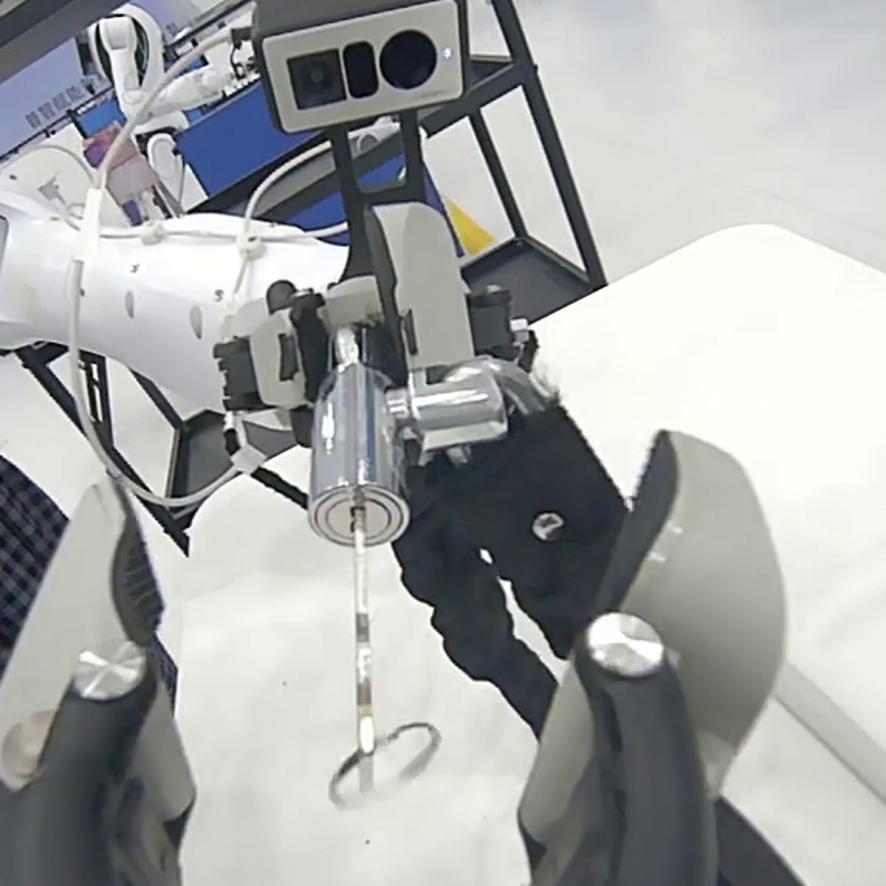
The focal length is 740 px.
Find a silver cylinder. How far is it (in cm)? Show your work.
Pixel: (357, 448)
Opposite edges: (313, 437), (398, 437)
Span in pixels = 398 - 313 = 85 px
Real span ≈ 1.6 cm
Depth = focal length × real span / span in pixels = 740 × 1.6 / 85 = 13.9 cm
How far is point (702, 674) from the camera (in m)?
0.084
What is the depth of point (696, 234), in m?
1.888
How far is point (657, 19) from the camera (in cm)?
363.8
